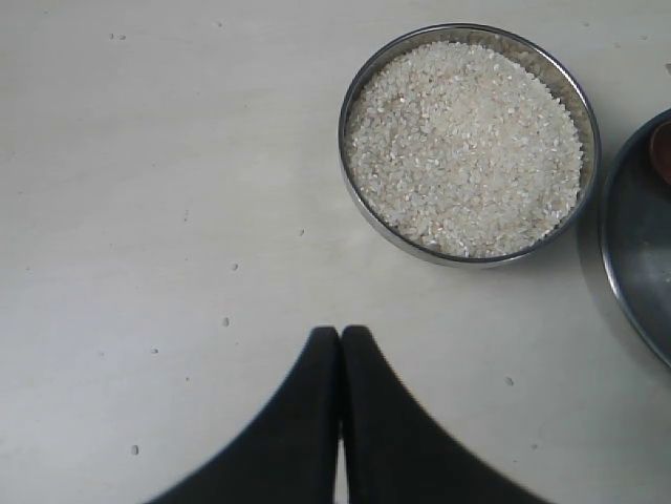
How far is the spoon at (x=661, y=141) laterally from where the fingertips are, in m?

0.206 right

where's the bowl at (x=516, y=47) from the tool tip, lateral vertical and depth
(Unit: m)

0.102 right, then 0.064 up, then 0.211 forward

How much further along its pointing direction must the tool tip go to reach the level of the spoon at (x=661, y=141), in m? Digits only.

0.230

